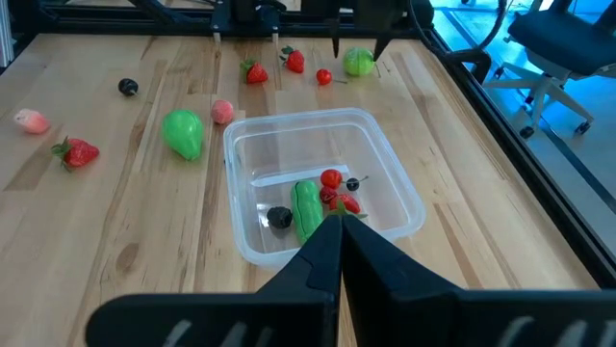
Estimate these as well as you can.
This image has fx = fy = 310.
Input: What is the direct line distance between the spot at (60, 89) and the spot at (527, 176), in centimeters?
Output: around 66.8 cm
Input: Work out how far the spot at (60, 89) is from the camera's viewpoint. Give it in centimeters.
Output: around 45.1 cm
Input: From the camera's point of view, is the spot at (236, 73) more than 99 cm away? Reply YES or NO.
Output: NO
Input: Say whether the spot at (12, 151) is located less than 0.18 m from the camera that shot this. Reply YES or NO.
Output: NO
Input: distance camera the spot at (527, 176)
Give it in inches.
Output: around 16.3 in
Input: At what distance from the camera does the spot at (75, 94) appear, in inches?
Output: around 17.6 in
